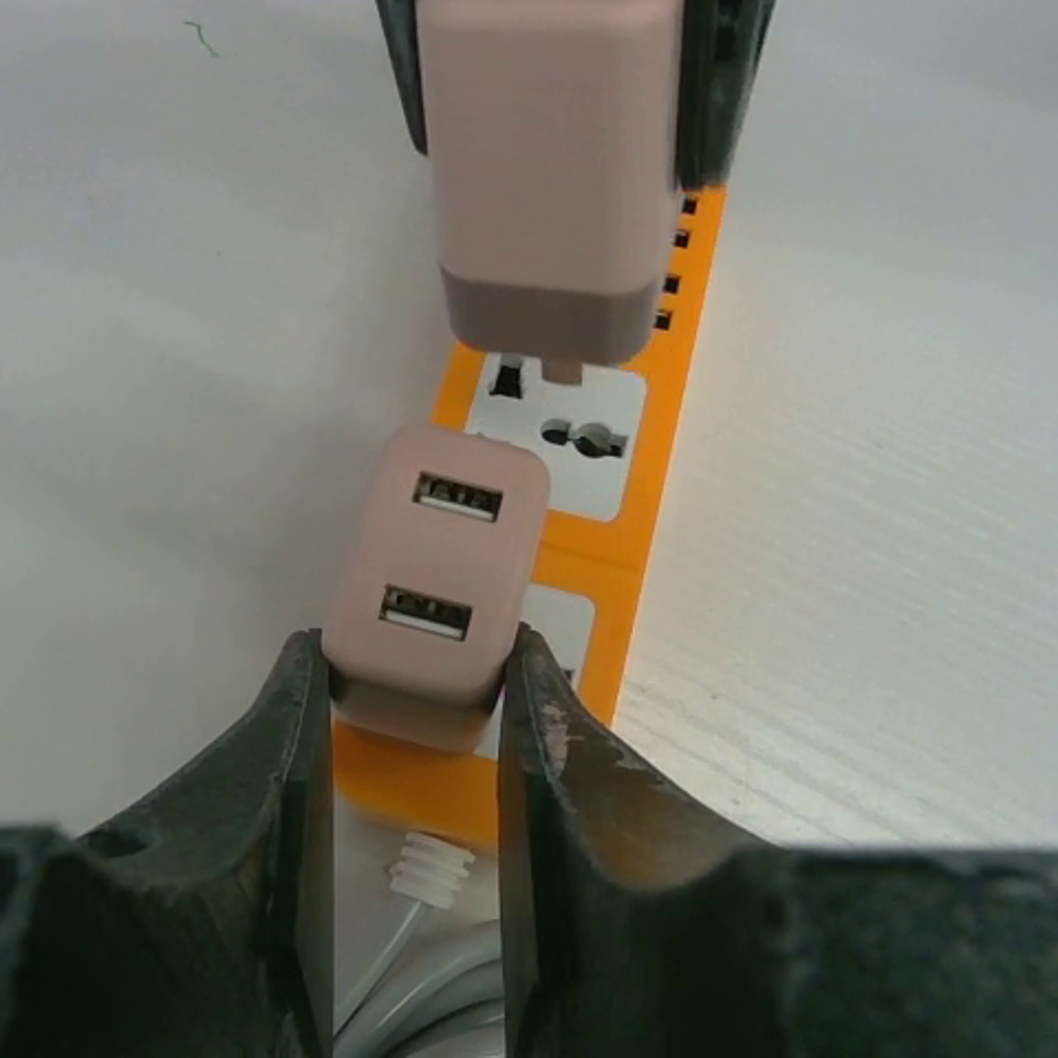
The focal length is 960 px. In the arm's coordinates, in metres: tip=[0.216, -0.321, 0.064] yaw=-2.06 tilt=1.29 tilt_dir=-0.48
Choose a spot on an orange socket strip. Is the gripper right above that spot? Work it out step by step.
Orange socket strip: pixel (419, 787)
Spot straight below the gripper: (425, 651)
Gap right in the image ~ -0.002 m
Gap up in the image ~ -0.018 m
Image right, in the arm's axes = (cos(yaw), sin(yaw)) = (cos(-2.06), sin(-2.06)) = (-0.470, -0.883)
Image up, in the arm's axes = (-sin(yaw), cos(yaw)) = (0.883, -0.470)
Move = gap right * image right + gap up * image up = -0.002 * (-0.470, -0.883) + (-0.018) * (0.883, -0.470) = (-0.015, 0.010) m
Goal = tip + move = (0.216, -0.321) + (-0.015, 0.010) = (0.201, -0.311) m
Length of the move = sqrt((-0.015)**2 + 0.010**2) = 0.018 m
Lined up (within 0.02 m)? 0.018 < 0.02, so yes
